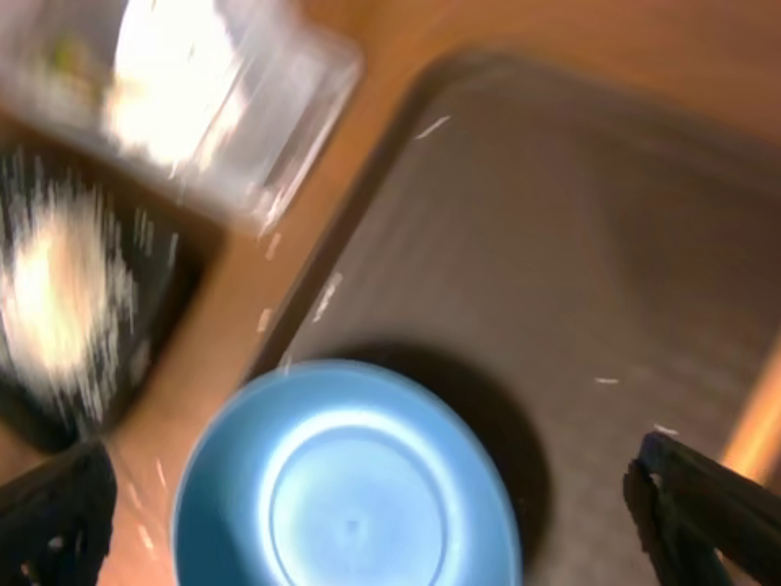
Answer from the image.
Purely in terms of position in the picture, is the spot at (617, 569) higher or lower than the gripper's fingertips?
lower
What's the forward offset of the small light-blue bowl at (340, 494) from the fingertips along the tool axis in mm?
approximately 184 millimeters
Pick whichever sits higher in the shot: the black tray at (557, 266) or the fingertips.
the black tray at (557, 266)
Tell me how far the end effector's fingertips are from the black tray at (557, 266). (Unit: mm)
approximately 265 millimeters
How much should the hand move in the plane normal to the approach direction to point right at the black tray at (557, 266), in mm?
right: 118 millimeters, down: 50 millimeters
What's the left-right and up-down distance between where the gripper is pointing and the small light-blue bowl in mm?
left: 16 millimeters, down: 190 millimeters
